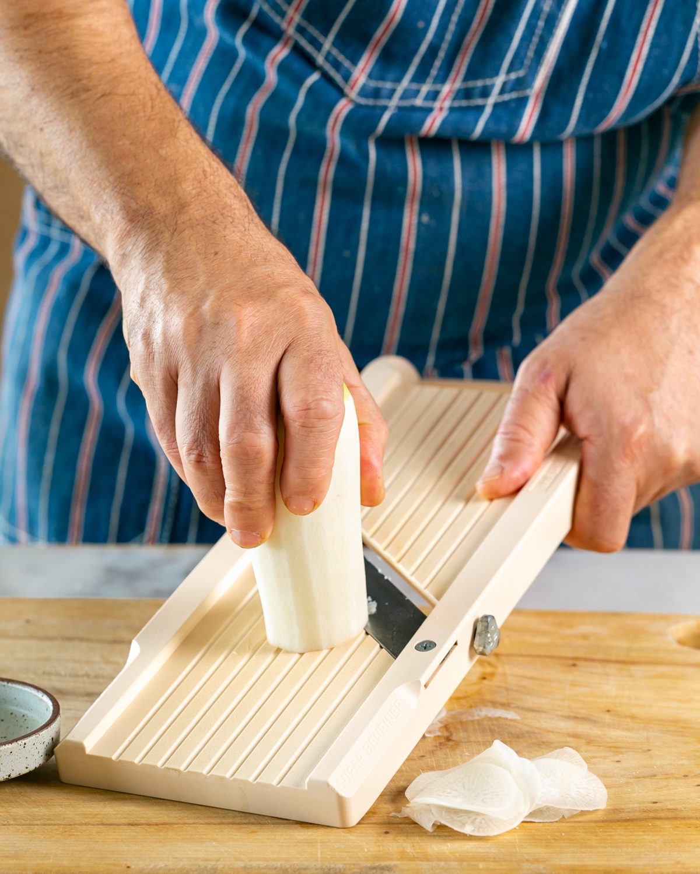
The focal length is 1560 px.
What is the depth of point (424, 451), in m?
0.756
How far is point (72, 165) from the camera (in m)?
0.676
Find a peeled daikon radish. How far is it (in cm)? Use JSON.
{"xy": [316, 559], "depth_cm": 62.7}
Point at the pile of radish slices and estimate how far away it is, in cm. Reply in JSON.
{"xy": [503, 791], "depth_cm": 58.1}
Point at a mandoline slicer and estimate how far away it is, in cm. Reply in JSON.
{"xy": [346, 690], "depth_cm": 61.6}
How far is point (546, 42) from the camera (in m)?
0.802
